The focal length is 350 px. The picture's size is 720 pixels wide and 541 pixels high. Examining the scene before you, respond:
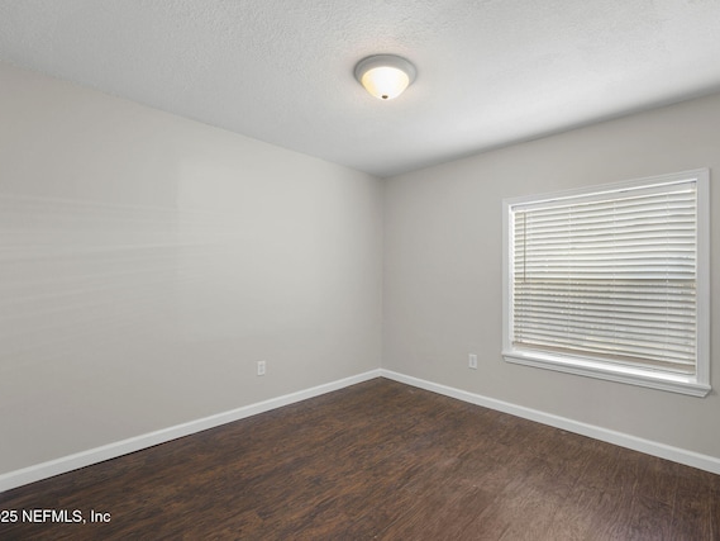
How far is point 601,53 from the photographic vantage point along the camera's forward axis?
6.24ft

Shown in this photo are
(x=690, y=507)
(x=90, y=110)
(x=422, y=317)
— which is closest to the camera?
(x=690, y=507)

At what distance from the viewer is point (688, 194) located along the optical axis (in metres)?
2.38

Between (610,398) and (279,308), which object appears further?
(279,308)

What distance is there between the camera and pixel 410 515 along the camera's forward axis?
1920 millimetres

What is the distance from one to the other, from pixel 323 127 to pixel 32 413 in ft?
9.25

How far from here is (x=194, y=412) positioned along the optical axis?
2.94 meters

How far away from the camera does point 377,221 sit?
176 inches

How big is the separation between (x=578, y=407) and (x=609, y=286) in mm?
1025

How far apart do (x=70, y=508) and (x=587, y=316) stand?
12.3 ft

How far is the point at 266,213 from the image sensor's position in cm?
341

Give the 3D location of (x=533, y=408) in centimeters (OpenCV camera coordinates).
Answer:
(158, 125, 311)

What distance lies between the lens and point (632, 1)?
1.56m

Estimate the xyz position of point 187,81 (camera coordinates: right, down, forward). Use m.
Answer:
(-1.13, -1.24, 2.37)

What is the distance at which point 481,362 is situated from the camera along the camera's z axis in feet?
11.4

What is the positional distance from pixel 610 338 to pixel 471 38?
8.06 ft

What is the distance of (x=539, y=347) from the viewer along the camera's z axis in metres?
3.17

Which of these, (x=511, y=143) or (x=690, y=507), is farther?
(x=511, y=143)

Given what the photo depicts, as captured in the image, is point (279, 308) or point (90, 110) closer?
point (90, 110)

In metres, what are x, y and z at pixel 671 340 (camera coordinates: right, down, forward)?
(2.27, 0.51, 2.45)

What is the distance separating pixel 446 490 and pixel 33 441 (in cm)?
256

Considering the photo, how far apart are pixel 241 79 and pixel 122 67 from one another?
2.29ft

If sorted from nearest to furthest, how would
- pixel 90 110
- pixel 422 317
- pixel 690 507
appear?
pixel 690 507 < pixel 90 110 < pixel 422 317
